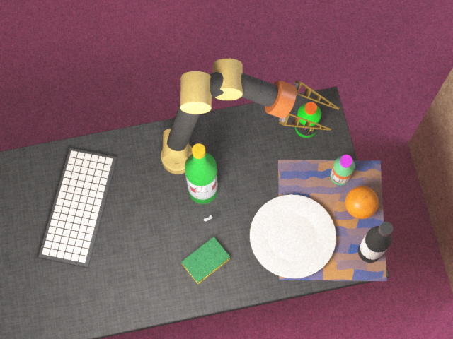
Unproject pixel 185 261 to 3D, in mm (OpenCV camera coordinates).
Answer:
(-101, 229, 1999)

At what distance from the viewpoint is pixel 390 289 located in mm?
2661

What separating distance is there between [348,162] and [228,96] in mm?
398

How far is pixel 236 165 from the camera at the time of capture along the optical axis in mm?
2109

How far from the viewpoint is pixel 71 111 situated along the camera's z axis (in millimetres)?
2875

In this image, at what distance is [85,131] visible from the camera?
2.850 m

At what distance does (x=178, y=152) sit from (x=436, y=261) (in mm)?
1139

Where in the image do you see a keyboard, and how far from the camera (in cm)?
[78, 207], 205.7 cm

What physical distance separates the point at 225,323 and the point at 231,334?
41 millimetres

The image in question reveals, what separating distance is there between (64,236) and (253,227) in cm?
47.8

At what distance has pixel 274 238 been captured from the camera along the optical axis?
2041 mm

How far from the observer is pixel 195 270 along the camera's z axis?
78.41 inches

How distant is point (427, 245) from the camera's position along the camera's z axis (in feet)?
8.888

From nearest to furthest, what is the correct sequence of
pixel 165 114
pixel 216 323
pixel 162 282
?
pixel 162 282 → pixel 216 323 → pixel 165 114

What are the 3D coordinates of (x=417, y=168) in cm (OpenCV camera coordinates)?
(65.7, -0.4, 277.5)

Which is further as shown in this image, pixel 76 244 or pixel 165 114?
pixel 165 114

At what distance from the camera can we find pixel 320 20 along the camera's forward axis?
298.6cm

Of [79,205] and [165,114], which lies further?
[165,114]
